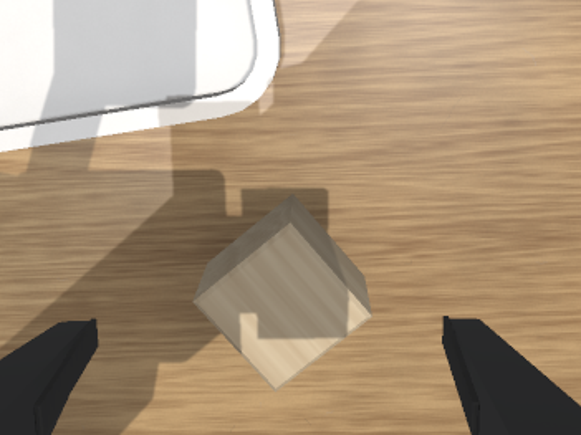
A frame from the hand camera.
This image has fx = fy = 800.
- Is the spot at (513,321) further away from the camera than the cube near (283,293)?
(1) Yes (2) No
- (1)
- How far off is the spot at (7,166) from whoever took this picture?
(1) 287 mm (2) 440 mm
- (1)
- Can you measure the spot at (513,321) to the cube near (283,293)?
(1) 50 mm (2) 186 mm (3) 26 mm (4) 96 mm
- (4)
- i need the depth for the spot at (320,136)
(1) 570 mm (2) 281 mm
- (2)
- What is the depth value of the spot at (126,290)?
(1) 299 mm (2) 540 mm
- (1)
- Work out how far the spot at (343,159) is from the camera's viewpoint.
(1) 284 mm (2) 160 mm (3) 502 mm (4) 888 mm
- (1)
